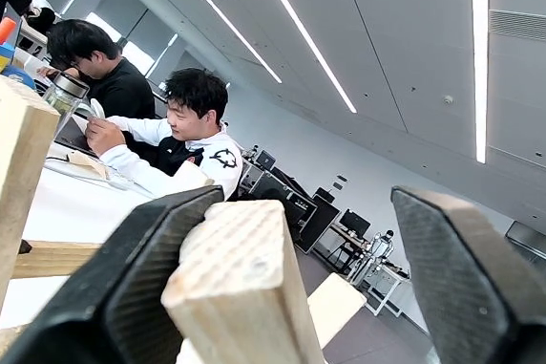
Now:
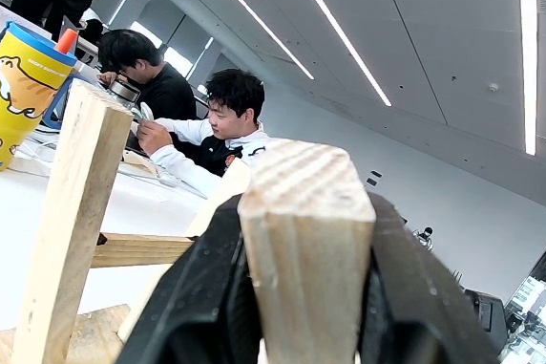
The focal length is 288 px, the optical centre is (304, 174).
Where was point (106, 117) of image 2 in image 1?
[27, 116]
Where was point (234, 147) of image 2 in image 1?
[194, 149]
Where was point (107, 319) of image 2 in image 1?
hidden
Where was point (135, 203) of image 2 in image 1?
[78, 206]
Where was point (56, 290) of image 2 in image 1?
out of view
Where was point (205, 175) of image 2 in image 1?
[161, 177]
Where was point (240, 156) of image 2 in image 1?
[199, 158]
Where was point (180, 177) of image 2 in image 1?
[133, 179]
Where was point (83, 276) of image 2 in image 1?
[3, 288]
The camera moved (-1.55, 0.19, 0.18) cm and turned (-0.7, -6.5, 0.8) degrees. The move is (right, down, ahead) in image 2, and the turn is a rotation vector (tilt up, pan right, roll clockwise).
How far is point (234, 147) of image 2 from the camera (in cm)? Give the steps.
Same point in image 1: (194, 149)
Lens distortion: small
Corrected for the turn = (194, 149) rotated by (0.7, 6.5, -0.8) degrees = (230, 148)
Shift in x = 230 - 234 = -4 px, too small to triangulate
Depth by eye ≈ 114.9 cm
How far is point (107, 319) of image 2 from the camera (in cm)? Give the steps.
Same point in image 1: hidden, so can't triangulate
Depth by eye ≈ 29.3 cm
